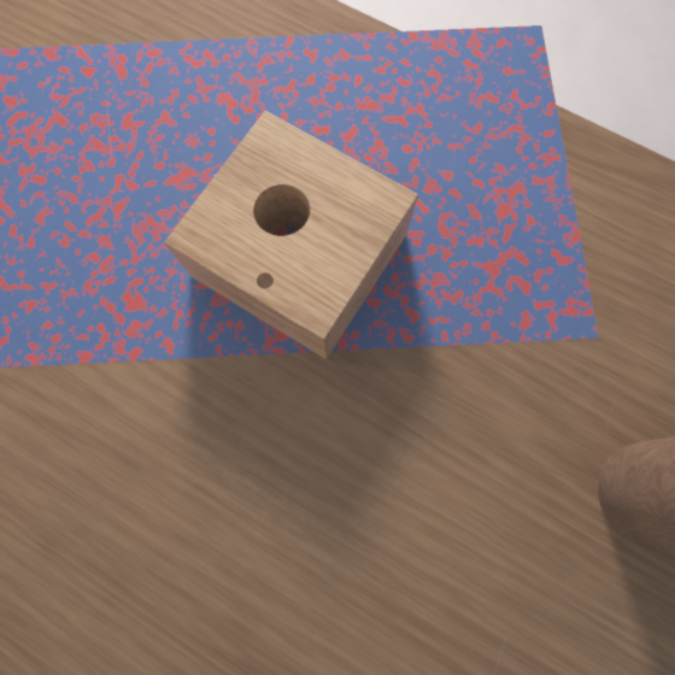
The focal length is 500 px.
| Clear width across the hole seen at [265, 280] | 0.4 in |
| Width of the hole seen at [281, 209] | 1.4 in |
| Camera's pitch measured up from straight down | 14 degrees |
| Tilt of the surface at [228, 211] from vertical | 90 degrees |
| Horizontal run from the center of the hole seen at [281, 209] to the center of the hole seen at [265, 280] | 1.9 in |
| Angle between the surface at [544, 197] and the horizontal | 0 degrees |
